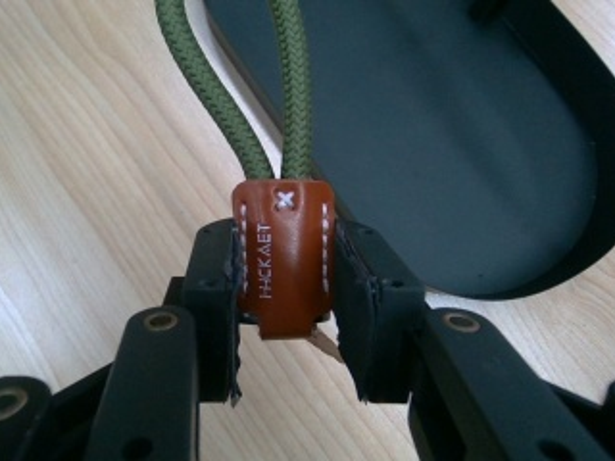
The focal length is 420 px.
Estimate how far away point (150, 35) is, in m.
0.266
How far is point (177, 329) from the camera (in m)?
0.065
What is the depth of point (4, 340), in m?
0.248
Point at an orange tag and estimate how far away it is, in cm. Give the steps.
Location: (281, 208)
Edge pixels: (283, 181), (283, 337)
Apparent size = 337 - 181 = 156 px
Physical size ~ 3.2 cm
Depth = focal length * physical size / apparent size = 420 * 3.2 / 156 = 8.6 cm
